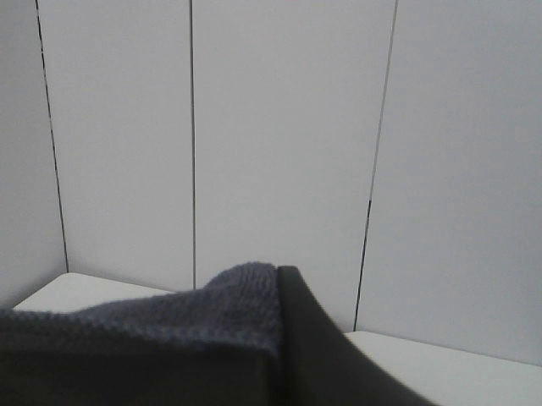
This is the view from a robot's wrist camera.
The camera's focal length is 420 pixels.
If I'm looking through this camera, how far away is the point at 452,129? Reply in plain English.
In this image, the depth of the point at 452,129 is roughly 61.1 cm.
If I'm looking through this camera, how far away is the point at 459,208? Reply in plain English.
In this image, the depth of the point at 459,208 is roughly 64.7 cm.
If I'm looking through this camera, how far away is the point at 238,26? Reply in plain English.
In this image, the depth of the point at 238,26 is roughly 63.6 cm.
